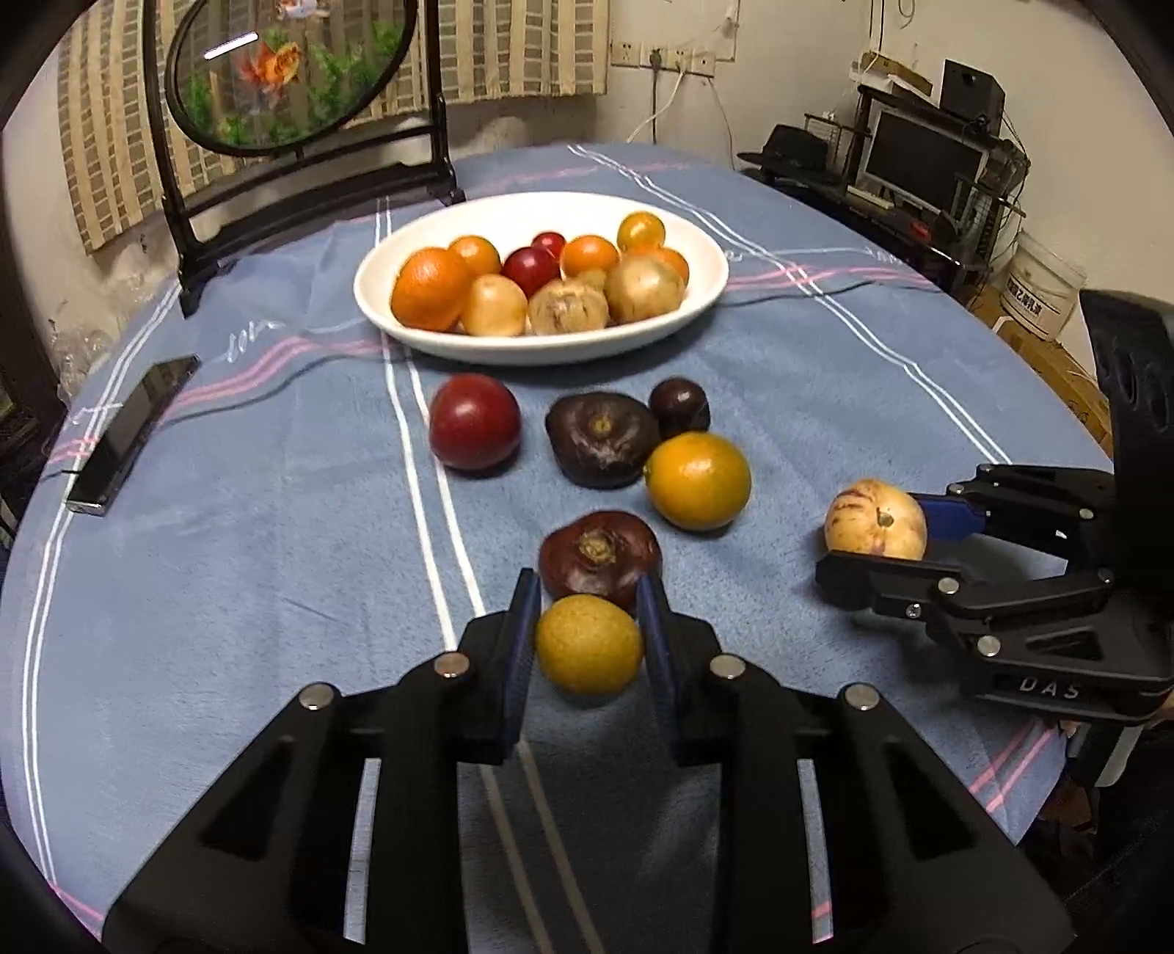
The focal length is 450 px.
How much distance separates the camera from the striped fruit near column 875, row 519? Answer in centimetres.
13.1 cm
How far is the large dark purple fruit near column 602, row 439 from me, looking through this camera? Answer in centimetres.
18.3 cm
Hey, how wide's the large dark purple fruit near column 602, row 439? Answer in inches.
1.8 in
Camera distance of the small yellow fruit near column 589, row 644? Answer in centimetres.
10.0 cm
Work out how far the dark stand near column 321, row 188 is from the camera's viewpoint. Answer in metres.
0.392 m
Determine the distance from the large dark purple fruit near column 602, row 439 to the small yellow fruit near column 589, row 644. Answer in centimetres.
9.9 cm
